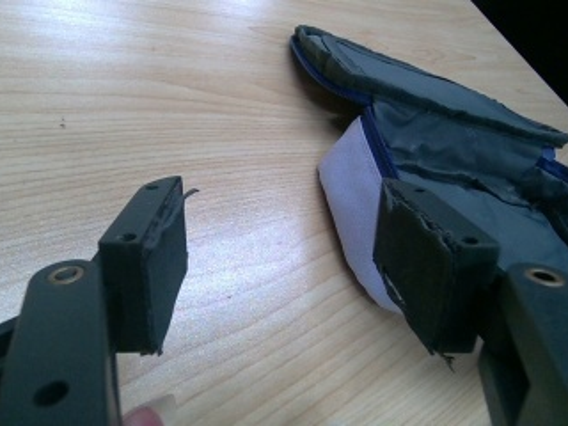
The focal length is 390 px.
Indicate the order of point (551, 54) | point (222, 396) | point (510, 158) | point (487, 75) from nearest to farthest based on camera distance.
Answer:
point (222, 396)
point (510, 158)
point (487, 75)
point (551, 54)

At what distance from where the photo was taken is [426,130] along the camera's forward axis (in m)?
0.258

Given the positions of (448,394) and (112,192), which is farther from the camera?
(448,394)

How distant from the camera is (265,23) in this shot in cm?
28.4

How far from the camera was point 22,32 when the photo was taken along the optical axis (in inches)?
6.91

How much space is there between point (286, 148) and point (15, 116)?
134 mm

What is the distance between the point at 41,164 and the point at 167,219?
3.78 inches

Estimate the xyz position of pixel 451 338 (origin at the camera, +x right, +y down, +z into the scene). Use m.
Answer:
(0.034, 0.026, 0.081)

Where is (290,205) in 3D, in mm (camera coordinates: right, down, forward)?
(3, -4, 202)

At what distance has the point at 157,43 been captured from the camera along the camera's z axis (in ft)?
0.713

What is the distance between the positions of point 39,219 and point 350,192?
138 millimetres

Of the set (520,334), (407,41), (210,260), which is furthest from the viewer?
(407,41)

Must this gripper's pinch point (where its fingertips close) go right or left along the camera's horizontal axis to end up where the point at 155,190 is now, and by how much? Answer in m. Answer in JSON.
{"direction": "left", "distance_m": 0.029}

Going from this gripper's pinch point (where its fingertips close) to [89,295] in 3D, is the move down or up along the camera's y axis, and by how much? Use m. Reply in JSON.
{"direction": "down", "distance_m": 0.019}

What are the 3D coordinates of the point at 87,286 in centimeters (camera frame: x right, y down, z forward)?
(-3.5, 1.3, 6.7)

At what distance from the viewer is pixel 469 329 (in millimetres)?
80

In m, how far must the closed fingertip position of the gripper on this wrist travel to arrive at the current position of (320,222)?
0.101

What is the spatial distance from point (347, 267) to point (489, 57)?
435 millimetres

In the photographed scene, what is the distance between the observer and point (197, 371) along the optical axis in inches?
5.38

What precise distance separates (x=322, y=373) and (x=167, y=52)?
18.8cm

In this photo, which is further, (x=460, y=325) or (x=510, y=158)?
(x=510, y=158)

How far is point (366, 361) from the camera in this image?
0.174 metres

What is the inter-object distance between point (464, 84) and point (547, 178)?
0.154 m

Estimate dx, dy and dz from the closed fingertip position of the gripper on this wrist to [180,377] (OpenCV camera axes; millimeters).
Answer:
(-34, 62, 25)

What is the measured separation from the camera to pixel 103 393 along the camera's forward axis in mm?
47

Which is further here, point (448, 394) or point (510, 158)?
point (510, 158)

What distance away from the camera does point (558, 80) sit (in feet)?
1.961
